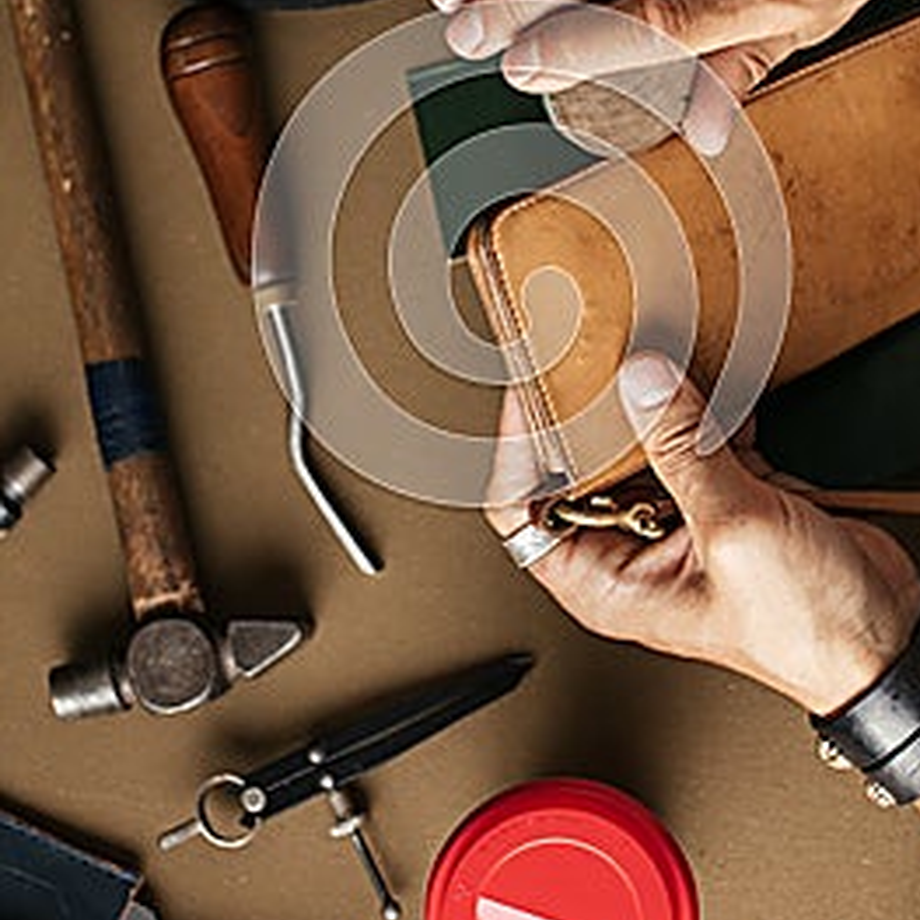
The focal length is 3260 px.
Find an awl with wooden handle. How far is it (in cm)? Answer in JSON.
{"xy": [232, 190], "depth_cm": 116.9}
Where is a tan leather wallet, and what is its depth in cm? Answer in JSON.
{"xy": [673, 225], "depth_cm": 110.5}
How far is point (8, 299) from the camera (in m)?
1.184
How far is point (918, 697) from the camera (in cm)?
107.9
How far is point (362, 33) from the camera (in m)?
1.199
